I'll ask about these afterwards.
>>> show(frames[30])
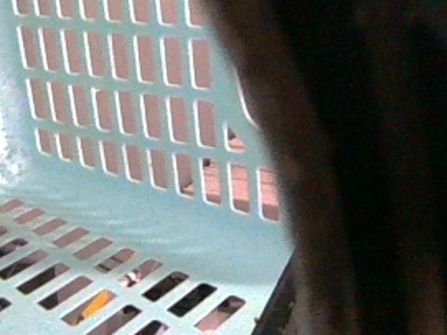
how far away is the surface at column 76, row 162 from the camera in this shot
35 cm
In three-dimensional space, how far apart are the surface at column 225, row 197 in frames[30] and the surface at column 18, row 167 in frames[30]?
12 cm
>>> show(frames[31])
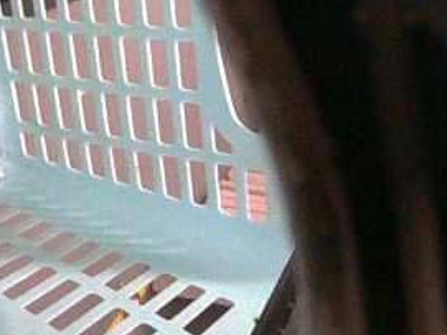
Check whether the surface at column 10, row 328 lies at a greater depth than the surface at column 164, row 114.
no
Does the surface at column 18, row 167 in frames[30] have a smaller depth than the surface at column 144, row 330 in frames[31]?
no
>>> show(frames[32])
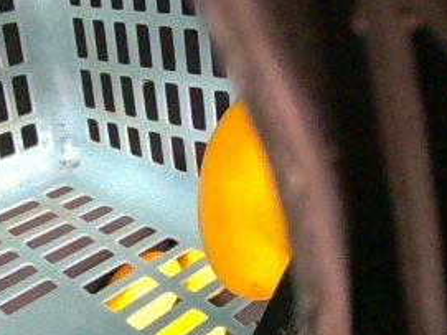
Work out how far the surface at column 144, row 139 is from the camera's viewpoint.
33 cm
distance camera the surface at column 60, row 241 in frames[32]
31 cm
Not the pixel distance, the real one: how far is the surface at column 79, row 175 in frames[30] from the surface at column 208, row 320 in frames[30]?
12 cm
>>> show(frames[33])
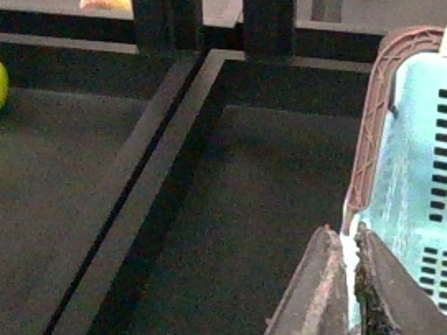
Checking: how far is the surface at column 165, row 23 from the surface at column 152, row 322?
41 cm
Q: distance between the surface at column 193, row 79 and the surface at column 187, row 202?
19 cm
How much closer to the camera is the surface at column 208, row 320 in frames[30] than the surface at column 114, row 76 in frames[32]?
6 cm
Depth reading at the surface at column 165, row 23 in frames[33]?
86 cm
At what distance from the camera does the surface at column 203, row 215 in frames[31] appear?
31 cm
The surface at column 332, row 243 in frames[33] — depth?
9 cm
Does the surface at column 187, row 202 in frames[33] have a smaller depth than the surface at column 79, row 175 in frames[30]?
no
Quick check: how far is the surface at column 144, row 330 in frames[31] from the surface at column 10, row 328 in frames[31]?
5 cm
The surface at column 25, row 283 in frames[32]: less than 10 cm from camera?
no
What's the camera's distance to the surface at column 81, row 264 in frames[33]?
58 cm
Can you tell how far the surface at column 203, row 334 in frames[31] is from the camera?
26 cm
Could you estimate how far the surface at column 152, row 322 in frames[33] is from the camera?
60 cm
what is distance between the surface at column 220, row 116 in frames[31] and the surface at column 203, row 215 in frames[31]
5 cm
